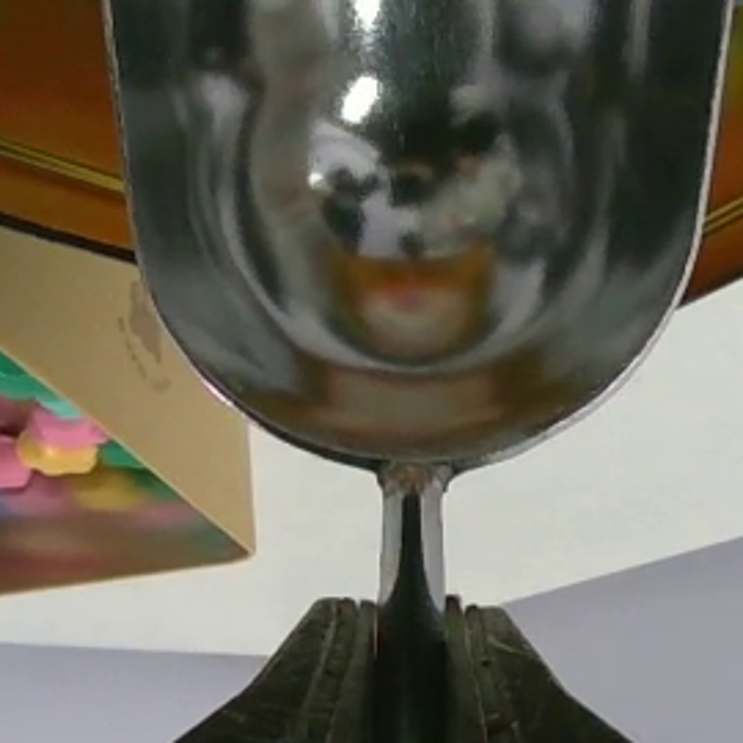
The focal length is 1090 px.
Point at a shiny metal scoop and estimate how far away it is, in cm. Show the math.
Pixel: (416, 37)
Edges: (136, 233), (697, 233)
Size in the image = 697 - 136 = 561 px
True size ≈ 6.2 cm
Distance from the camera = focal length * true size / size in the image = 1090 * 6.2 / 561 = 12.0 cm
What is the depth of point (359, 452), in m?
0.125
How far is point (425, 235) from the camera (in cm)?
12.0
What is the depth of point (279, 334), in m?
0.124
